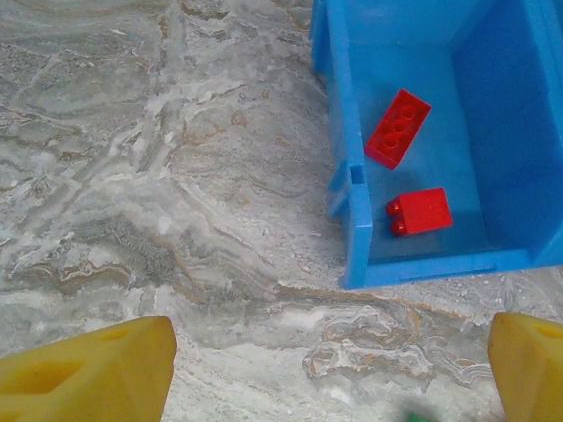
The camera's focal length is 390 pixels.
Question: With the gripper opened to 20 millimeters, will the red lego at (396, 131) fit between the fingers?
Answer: No

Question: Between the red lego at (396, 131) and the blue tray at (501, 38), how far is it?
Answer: 109 millimeters

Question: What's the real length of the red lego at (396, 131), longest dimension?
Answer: 66 millimeters

